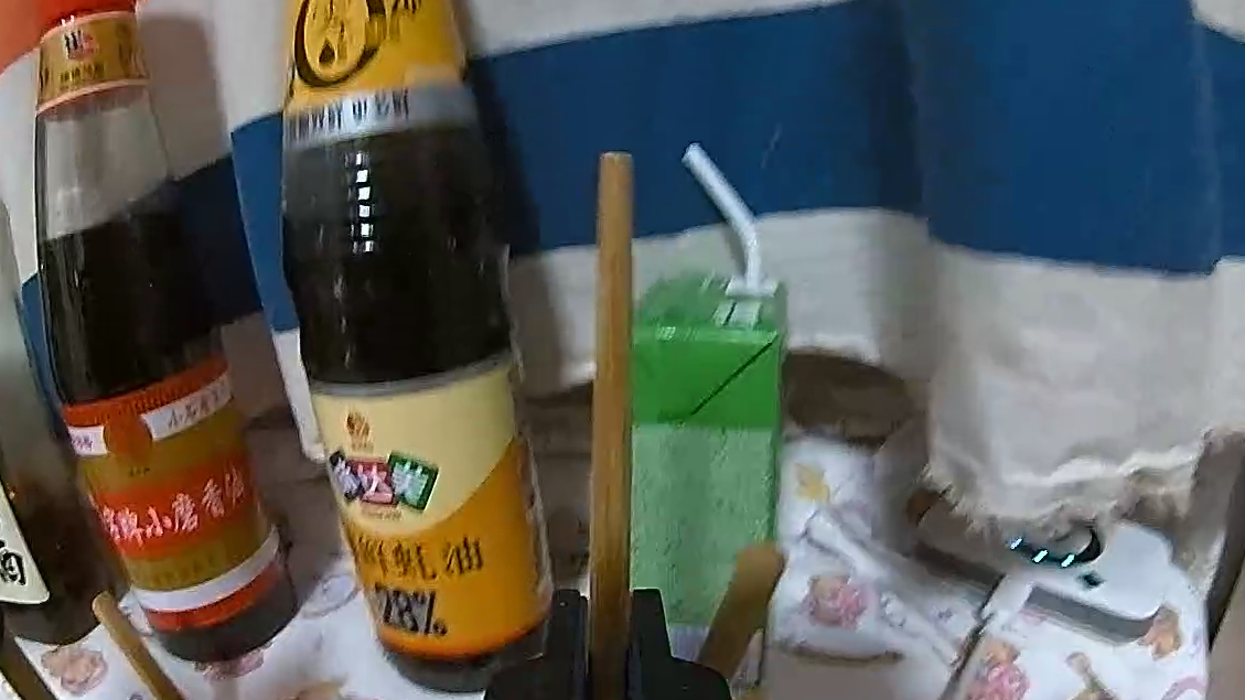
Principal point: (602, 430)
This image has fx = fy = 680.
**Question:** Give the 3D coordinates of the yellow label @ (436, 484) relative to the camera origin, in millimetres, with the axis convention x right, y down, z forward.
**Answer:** (-41, 12, 162)

